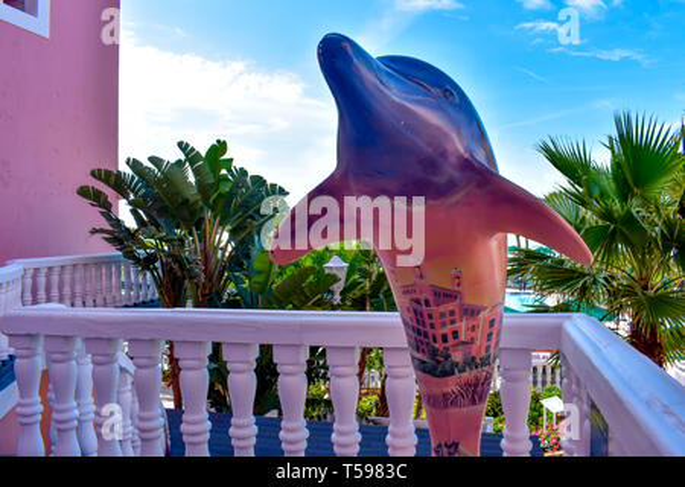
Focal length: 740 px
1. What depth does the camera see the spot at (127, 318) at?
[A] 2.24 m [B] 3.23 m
B
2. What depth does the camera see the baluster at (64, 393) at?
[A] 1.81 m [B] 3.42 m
B
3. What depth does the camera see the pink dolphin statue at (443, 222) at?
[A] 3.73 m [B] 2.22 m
B
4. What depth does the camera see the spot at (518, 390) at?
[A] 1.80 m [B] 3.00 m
B
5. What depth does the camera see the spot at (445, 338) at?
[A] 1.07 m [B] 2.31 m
B
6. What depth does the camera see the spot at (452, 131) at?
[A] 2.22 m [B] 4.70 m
A
